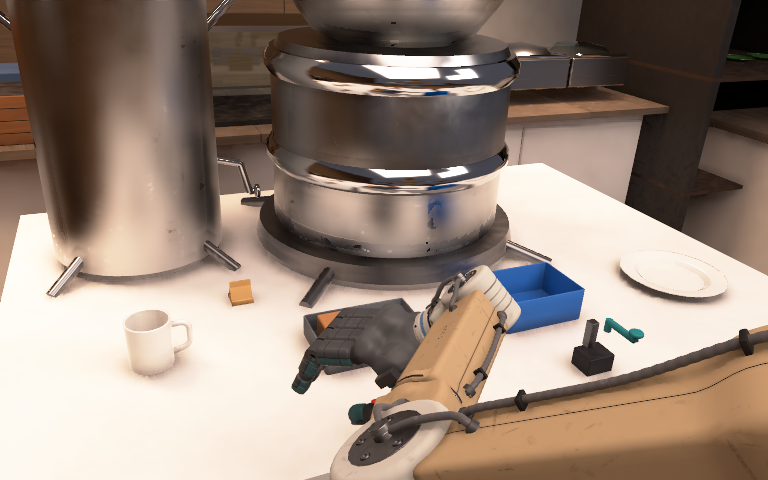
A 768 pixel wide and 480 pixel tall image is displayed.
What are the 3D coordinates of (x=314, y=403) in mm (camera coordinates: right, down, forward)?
(-120, 283, 1094)

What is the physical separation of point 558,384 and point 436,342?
62.3 centimetres

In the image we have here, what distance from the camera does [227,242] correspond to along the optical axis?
1666 mm

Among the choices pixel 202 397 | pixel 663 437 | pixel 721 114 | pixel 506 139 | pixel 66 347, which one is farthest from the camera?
pixel 721 114

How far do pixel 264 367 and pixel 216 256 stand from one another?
17.17 inches

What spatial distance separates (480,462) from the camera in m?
0.375

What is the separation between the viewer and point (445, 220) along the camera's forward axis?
1472mm

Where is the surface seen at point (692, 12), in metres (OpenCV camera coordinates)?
(1.386, -1.022, 2.844)

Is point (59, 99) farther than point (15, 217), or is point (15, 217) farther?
point (15, 217)

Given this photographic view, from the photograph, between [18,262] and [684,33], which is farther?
[684,33]

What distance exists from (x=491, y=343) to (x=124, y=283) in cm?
105.9

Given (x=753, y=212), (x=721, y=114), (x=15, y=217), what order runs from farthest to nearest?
(x=721, y=114), (x=753, y=212), (x=15, y=217)

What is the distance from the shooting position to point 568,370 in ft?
3.978

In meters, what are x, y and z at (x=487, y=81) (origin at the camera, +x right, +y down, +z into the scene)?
(0.223, -0.341, 1.364)

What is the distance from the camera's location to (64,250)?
144.8 cm

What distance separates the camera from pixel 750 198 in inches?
123.54

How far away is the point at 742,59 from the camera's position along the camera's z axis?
10.697 feet

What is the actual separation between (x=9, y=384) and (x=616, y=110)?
2.633m

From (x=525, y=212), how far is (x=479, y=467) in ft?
5.356

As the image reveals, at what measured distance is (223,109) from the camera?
2527 mm

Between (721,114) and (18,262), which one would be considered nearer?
(18,262)

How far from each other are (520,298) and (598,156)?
6.225 feet

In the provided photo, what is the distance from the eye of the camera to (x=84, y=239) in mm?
1403
